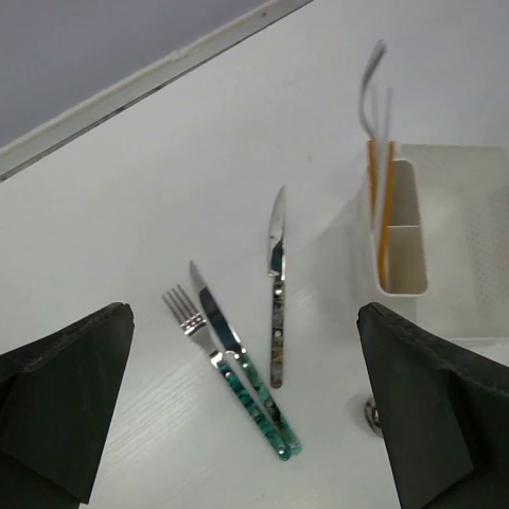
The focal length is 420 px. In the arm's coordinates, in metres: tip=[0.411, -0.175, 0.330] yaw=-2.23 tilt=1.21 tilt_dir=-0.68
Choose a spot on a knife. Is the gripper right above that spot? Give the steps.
Knife: pixel (230, 341)
Going straight down, the gripper lands at: (240, 367)
Offset right in the picture ~ -0.011 m
Offset up in the picture ~ 0.027 m
Picture right, in the arm's axes = (cos(yaw), sin(yaw)) = (cos(-2.23), sin(-2.23)) = (-0.612, -0.790)
Picture up, in the arm's axes = (-sin(yaw), cos(yaw)) = (0.790, -0.612)
Move = offset right * picture right + offset up * picture up = -0.011 * (-0.612, -0.790) + 0.027 * (0.790, -0.612) = (0.028, -0.008) m
Goal = tip + move = (0.411, -0.175) + (0.028, -0.008) = (0.439, -0.183) m
Distance to move = sqrt(0.028**2 + (-0.008)**2) = 0.029 m
Lined up (within 0.02 m)? 0.029 >= 0.02, so no
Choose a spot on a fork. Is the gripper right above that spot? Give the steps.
Fork: pixel (192, 323)
Going straight down, the gripper lands at: (240, 367)
Offset right in the picture ~ -0.053 m
Offset up in the picture ~ 0.046 m
Picture right, in the arm's axes = (cos(yaw), sin(yaw)) = (cos(-2.23), sin(-2.23)) = (-0.612, -0.790)
Picture up, in the arm's axes = (-sin(yaw), cos(yaw)) = (0.790, -0.612)
Move = offset right * picture right + offset up * picture up = -0.053 * (-0.612, -0.790) + 0.046 * (0.790, -0.612) = (0.069, 0.014) m
Goal = tip + move = (0.411, -0.175) + (0.069, 0.014) = (0.480, -0.161) m
Distance to move = sqrt(0.069**2 + 0.014**2) = 0.070 m
Lined up (within 0.02 m)? 0.070 >= 0.02, so no
